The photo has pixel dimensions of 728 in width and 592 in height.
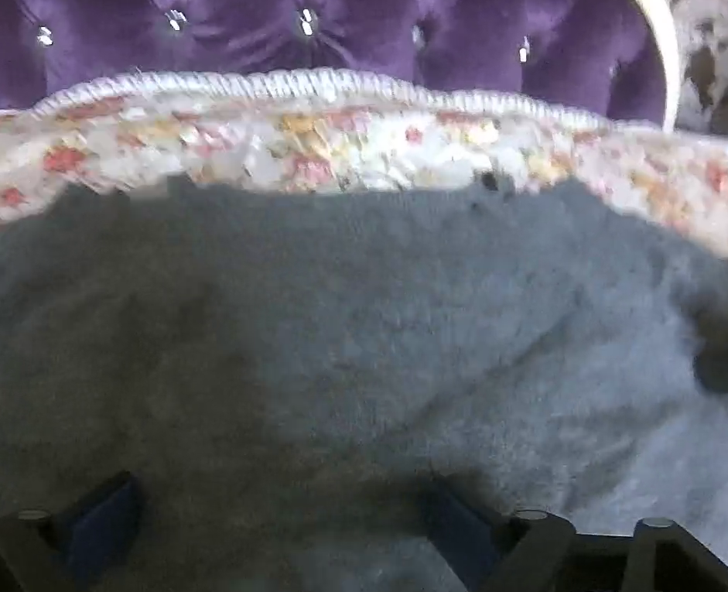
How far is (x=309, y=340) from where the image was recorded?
194 mm

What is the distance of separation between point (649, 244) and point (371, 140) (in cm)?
16.6

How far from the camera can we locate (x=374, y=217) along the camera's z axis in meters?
0.263

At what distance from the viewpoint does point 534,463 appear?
17.4cm

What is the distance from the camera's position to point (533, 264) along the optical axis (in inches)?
10.06

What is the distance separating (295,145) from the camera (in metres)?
0.305

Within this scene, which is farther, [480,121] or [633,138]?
[633,138]

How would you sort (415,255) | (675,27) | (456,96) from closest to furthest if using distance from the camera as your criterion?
(415,255) < (456,96) < (675,27)

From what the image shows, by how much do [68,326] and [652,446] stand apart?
0.210 metres

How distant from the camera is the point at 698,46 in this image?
496mm

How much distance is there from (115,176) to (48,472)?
170 mm

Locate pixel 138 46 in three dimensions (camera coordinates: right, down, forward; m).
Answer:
(-0.150, -0.178, 0.353)

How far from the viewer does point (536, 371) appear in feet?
0.669

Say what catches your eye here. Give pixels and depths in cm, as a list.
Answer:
- grey knit sweater (330, 340): 19.6 cm
- purple tufted headboard (213, 29): 36.0 cm

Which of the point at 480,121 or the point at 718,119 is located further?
the point at 718,119

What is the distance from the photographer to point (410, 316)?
213 mm

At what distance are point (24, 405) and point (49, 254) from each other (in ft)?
0.247

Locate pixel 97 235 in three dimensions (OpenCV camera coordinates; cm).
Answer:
(-10.7, -2.6, 21.7)
